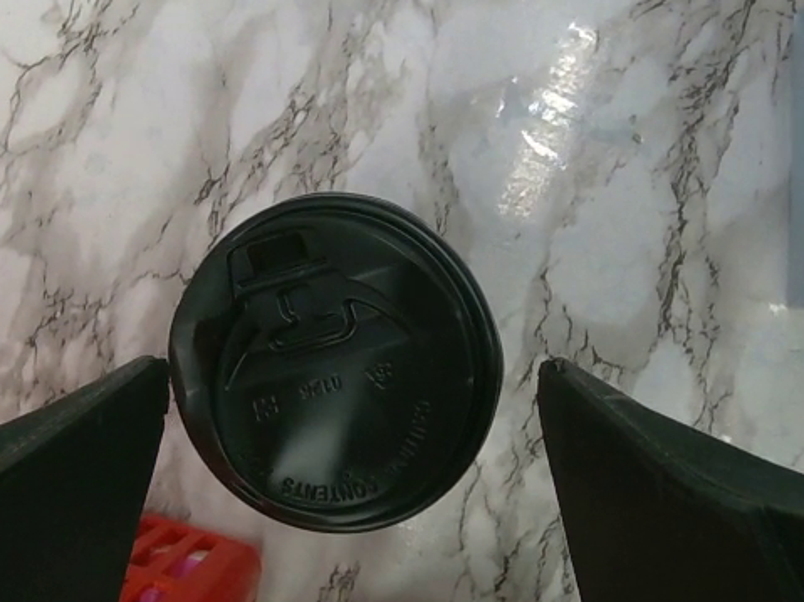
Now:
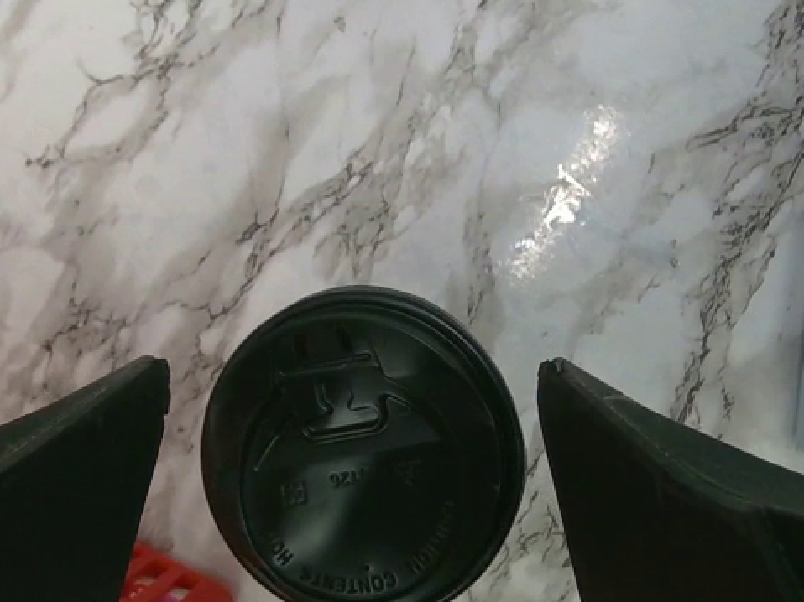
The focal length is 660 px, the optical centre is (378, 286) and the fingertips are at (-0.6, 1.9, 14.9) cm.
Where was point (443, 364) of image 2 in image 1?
[404, 260]
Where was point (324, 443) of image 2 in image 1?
[292, 355]
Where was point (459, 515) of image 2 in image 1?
[434, 414]
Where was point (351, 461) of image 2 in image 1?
[321, 371]
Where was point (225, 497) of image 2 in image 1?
[199, 420]
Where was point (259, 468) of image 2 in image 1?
[229, 387]
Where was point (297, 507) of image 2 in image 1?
[271, 421]
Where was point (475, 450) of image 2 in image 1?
[443, 343]
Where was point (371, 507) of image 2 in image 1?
[345, 414]
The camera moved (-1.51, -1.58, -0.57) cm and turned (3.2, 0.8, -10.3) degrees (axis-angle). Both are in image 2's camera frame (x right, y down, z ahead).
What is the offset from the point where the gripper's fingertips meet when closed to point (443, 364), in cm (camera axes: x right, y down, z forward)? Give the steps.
Same point in image 1: (404, 260)
Lens distortion: small
Corrected for the turn = (404, 260) rotated by (-3.2, -0.8, 10.3) degrees = (396, 301)
Shift in y = 301 − 364 = -63 px
Pixels from centre = 301 − 286 = 15 px
Depth = (focal length × move down − pixels from centre × move ahead) / shift = (660 × (-1.58) − 15 × (-0.57)) / (-63) = (-1042.8 − (-8.55)) / (-63) = -1034.25 / (-63) = 16.4 cm
Right of the camera = (x − centre x) × depth / focal length = (443 − 378) × 16.4 / 660 = 1.6 cm
Down from the camera = (y − centre y) × depth / focal length = (364 − 286) × 16.4 / 660 = 1.9 cm
From the fingertips = (right, down, depth) − fingertips = (1.6, 1.9, 16.4) − (-0.6, 1.9, 14.9) = (2.2, 0.0, 1.5) cm
If I closed now, would that point be between the fingertips? maybe
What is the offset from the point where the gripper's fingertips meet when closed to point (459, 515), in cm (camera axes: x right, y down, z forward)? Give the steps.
Same point in image 1: (434, 414)
Lens distortion: small
Corrected for the turn = (434, 414) rotated by (-3.2, -0.8, 10.3) degrees = (398, 460)
Shift in x = 398 − 459 = -61 px
Pixels from centre = 398 − 378 = 20 px
Depth = (focal length × move right − pixels from centre × move ahead) / shift = (660 × (-1.51) − 20 × (-0.57)) / (-61) = (-996.6 − (-11.4)) / (-61) = -985.2 / (-61) = 16.2 cm
Right of the camera = (x − centre x) × depth / focal length = (459 − 378) × 16.2 / 660 = 2.0 cm
Down from the camera = (y − centre y) × depth / focal length = (515 − 286) × 16.2 / 660 = 5.6 cm
From the fingertips = (right, down, depth) − fingertips = (2.0, 5.6, 16.2) − (-0.6, 1.9, 14.9) = (2.6, 3.7, 1.3) cm
If I closed now, would that point be between the fingertips? no
